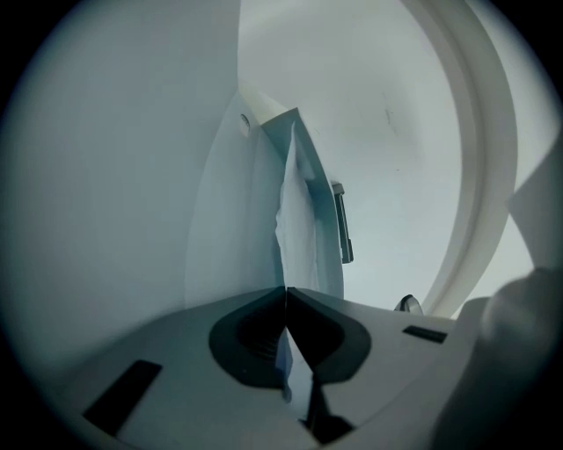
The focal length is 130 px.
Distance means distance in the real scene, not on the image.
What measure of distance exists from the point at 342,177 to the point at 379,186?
5.34 inches

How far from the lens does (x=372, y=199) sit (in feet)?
1.400

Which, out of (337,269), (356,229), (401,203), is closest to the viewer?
(337,269)

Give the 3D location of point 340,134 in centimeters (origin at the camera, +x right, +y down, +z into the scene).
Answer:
(18.2, -28.6, 35.7)

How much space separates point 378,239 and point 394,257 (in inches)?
5.77

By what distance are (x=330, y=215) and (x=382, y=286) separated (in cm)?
69.1

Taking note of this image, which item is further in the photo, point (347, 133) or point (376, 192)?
point (376, 192)

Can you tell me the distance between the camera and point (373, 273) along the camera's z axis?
1.926 ft

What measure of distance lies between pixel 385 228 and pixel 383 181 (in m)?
0.196

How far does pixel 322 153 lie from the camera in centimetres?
40.8

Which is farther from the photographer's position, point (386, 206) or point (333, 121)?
point (386, 206)

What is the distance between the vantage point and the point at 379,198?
41.3 centimetres

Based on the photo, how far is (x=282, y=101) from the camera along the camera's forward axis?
0.350 m

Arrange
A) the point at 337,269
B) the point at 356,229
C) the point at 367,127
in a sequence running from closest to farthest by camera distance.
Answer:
the point at 337,269, the point at 367,127, the point at 356,229

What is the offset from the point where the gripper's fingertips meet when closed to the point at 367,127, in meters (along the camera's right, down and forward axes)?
(0.251, -0.356, 0.206)

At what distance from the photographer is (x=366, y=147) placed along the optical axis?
13.74 inches

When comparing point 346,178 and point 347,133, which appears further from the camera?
point 346,178

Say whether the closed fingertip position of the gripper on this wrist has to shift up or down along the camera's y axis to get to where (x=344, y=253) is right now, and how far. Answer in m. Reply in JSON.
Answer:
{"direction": "down", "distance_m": 0.041}

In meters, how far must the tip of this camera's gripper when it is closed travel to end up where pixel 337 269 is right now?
0.163

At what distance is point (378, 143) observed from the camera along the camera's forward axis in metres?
0.328

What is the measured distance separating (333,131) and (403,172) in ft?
0.892

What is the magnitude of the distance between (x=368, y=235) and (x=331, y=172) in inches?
11.83

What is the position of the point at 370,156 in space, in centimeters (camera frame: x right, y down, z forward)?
(28.3, -22.0, 35.9)

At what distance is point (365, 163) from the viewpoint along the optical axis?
37.5 cm

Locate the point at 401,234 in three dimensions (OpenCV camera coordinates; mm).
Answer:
(487, 40, 443)

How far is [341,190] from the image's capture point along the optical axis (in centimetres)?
35.5
